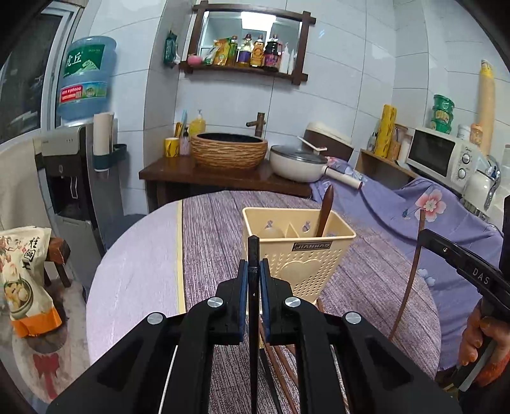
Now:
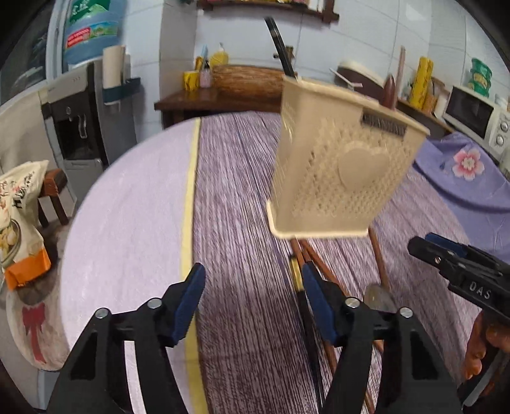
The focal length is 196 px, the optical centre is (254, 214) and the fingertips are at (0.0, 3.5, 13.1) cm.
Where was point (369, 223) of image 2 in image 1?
[317, 295]
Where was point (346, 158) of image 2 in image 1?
[285, 270]
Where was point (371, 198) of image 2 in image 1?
[312, 285]
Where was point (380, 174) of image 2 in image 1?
[314, 272]
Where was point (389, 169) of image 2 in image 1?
[322, 267]
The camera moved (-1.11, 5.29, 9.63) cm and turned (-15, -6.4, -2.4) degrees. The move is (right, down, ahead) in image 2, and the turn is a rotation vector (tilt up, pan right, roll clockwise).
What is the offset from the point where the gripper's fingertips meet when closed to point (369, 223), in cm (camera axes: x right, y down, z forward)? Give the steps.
Same point in image 1: (317, 295)
Lens distortion: too large to triangulate
Estimated depth ≈ 20.9 cm
Right of the camera ≈ 14.0 cm
Down from the camera ≈ 1.1 cm
Offset = (right, down, depth) − fingertips = (14.0, 1.1, 20.9) − (0.0, 3.5, 13.1) = (14.0, -2.4, 7.8) cm
Between the fingers? no
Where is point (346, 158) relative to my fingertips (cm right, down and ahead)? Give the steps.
Same point in image 1: (285, 270)
Lens distortion: too large to triangulate
Estimated depth ≈ 13.9 cm
Right of the camera ≈ 7.2 cm
Down from the camera ≈ -4.4 cm
Offset = (right, down, depth) − fingertips = (7.2, -4.4, 13.9) − (0.0, 3.5, 13.1) = (7.2, -7.9, 0.8) cm
Between the fingers? no
